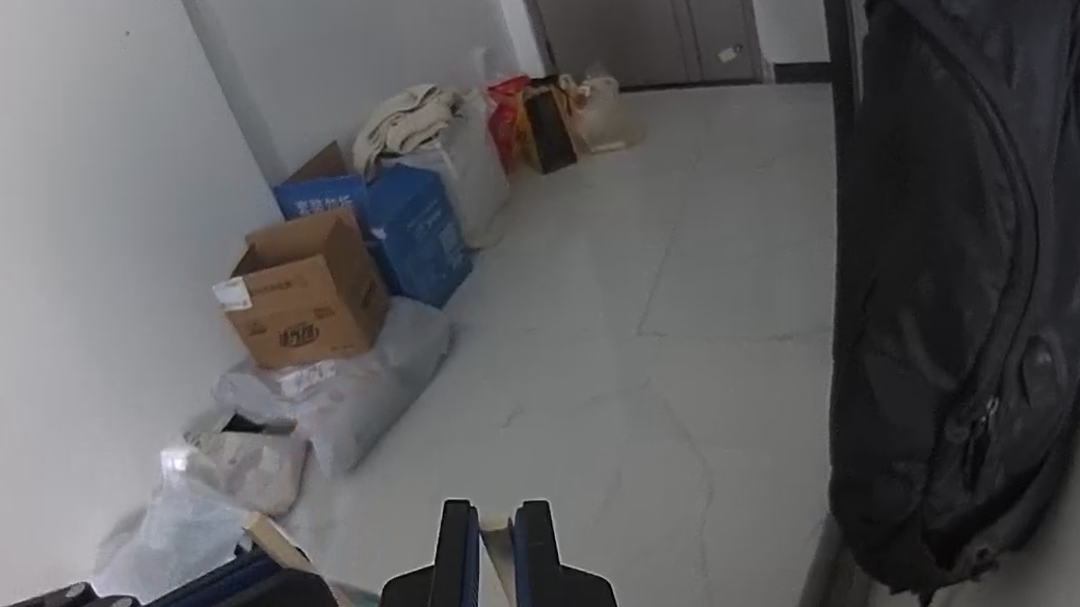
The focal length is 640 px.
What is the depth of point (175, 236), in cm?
109.4
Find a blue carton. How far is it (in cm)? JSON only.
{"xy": [405, 211], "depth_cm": 131.1}
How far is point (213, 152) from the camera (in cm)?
115.4
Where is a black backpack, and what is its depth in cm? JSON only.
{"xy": [983, 164], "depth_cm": 20.3}
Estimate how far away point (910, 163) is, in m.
0.25
